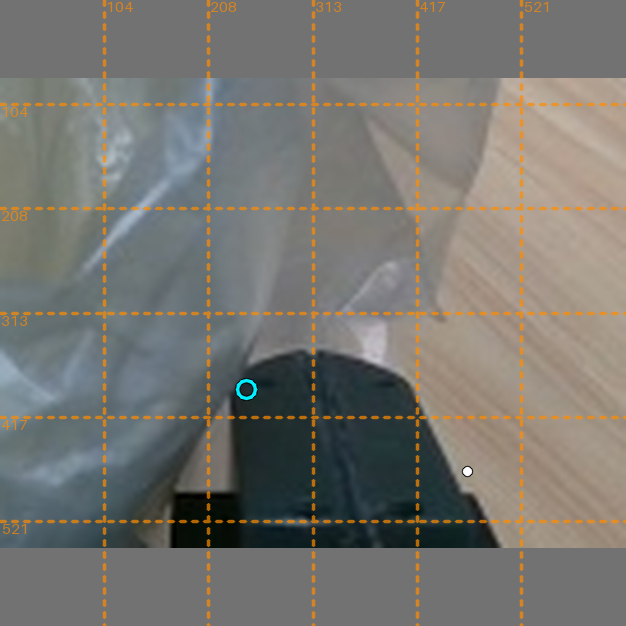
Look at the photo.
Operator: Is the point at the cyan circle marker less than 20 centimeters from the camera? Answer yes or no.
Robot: Yes.
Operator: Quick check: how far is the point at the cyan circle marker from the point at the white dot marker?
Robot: Approximately 12.7 centimeters.
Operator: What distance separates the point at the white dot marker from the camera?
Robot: Approximately 23.7 centimeters.
